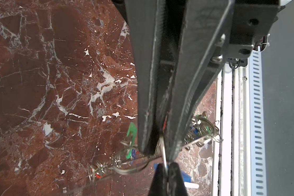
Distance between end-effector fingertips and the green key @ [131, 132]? 286 mm, roughly.
